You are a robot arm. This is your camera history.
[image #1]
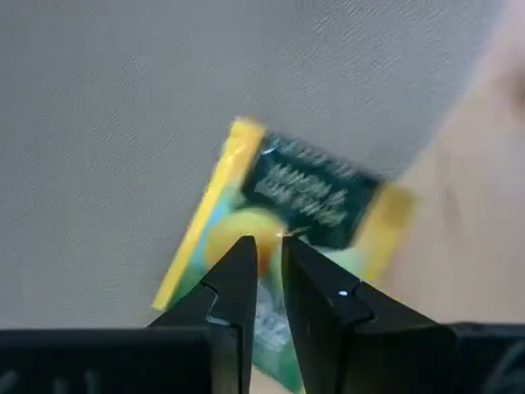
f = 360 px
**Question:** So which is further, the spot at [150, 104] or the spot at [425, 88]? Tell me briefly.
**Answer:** Looks like the spot at [150, 104].

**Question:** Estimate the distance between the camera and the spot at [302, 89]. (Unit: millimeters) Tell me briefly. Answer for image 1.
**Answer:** Depth: 130 mm.

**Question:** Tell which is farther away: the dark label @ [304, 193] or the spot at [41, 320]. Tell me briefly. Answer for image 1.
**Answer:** The spot at [41, 320].

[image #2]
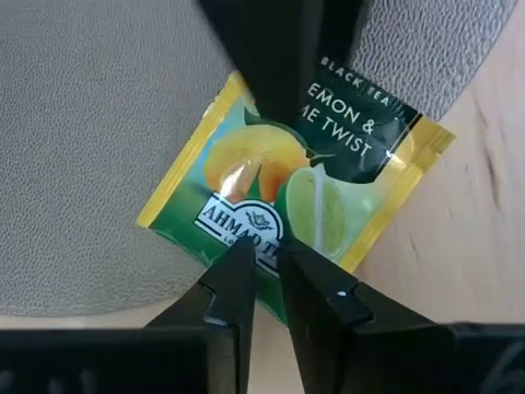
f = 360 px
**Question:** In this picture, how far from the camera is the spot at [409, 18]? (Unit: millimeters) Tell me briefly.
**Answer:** Somewhere near 116 mm.

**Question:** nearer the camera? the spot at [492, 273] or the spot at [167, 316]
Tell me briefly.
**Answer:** It's the spot at [167, 316].

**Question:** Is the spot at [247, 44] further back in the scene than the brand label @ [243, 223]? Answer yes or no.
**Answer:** No.

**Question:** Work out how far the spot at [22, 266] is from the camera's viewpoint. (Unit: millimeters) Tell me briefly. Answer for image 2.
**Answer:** 123 mm or so.

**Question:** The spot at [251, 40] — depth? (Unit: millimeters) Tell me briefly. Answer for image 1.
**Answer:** Approximately 137 mm.

